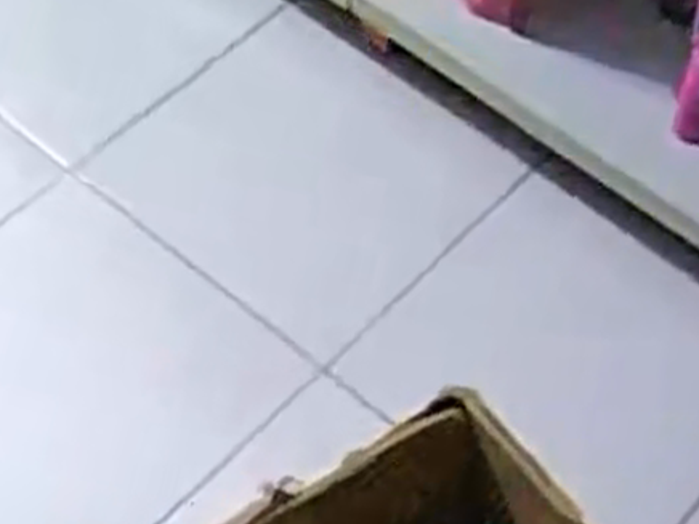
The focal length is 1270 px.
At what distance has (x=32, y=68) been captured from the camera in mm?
1561

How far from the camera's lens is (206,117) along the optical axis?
1.12m

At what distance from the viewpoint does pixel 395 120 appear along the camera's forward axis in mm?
1106

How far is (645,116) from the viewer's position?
1.00 m

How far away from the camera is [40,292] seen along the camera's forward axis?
3.712 ft

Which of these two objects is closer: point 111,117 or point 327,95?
point 327,95

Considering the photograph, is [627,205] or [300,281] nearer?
[627,205]

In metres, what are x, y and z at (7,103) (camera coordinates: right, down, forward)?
(-0.405, -0.187, 1.611)

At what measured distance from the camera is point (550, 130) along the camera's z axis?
3.368 ft

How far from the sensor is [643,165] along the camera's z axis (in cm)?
99.4

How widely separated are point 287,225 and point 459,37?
0.717 feet

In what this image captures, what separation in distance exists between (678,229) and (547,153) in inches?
5.18

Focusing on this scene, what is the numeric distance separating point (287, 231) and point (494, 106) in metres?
0.21

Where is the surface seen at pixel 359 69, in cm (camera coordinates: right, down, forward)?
(1.1, -16.7, 113.3)

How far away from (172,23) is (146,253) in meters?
0.41

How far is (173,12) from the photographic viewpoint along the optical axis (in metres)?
1.44

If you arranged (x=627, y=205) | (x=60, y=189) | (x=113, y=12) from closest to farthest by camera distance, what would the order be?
(x=627, y=205) < (x=60, y=189) < (x=113, y=12)

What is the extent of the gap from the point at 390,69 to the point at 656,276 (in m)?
0.29

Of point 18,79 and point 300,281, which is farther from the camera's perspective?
point 18,79

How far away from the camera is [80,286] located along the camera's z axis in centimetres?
113.5

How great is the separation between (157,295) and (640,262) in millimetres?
420

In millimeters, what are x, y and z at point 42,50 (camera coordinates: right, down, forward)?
(-347, -240, 1542)

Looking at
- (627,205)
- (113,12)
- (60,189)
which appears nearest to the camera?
(627,205)
